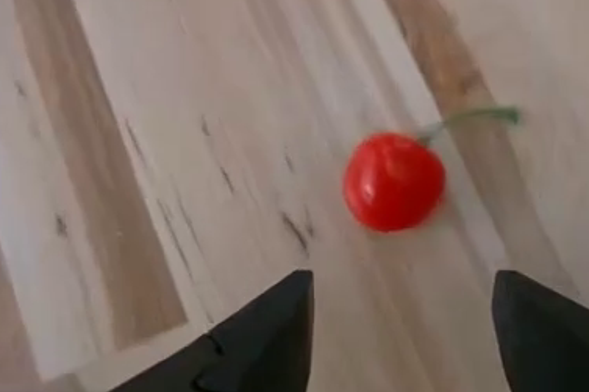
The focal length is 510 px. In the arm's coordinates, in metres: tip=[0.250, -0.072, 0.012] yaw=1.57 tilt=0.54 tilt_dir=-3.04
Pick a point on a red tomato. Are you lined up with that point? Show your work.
Red tomato: pixel (392, 178)
Spot straight below the gripper: (411, 299)
Error right in the picture ≈ -0.004 m
Error up in the picture ≈ 0.029 m
Picture right, in the arm's axes = (cos(yaw), sin(yaw)) = (cos(1.57), sin(1.57)) = (0.001, 1.000)
Picture up, in the arm's axes = (-sin(yaw), cos(yaw)) = (-1.000, 0.001)
Move = error right × picture right + error up × picture up = -0.004 × (0.001, 1.000) + 0.029 × (-1.000, 0.001) = (-0.029, -0.004) m
Goal = tip + move = (0.250, -0.072) + (-0.029, -0.004) = (0.221, -0.076) m
Length of the move = √((-0.029)² + (-0.004)²) = 0.029 m
Lined up (within 0.02 m)? 0.029 ≥ 0.02, so no
